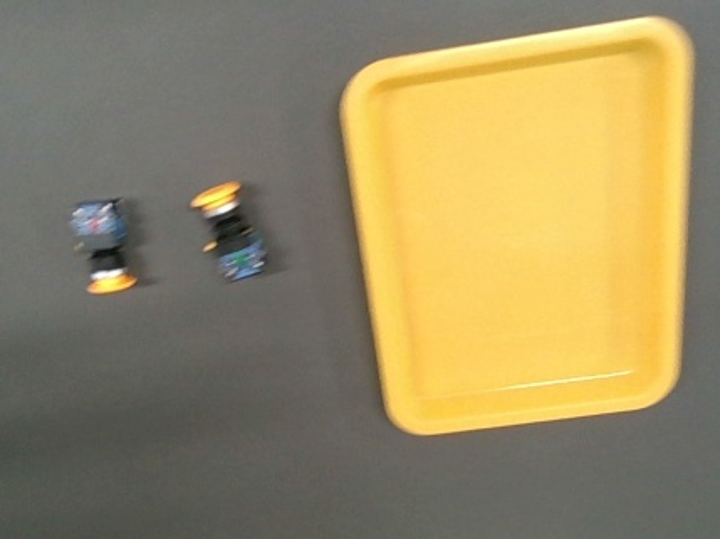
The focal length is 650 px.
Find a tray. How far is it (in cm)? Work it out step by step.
Position in the image: (516, 165)
Edge pixels: (510, 41), (565, 416)
Span in pixels = sqrt((565 - 510)**2 + (416 - 41)**2) = 379 px
Real span ~ 33.2 cm
Depth = focal length * real span / span in pixels = 650 * 33.2 / 379 = 56.9 cm
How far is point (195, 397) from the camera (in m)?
0.645
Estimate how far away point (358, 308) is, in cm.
60.2
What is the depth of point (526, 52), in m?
0.487
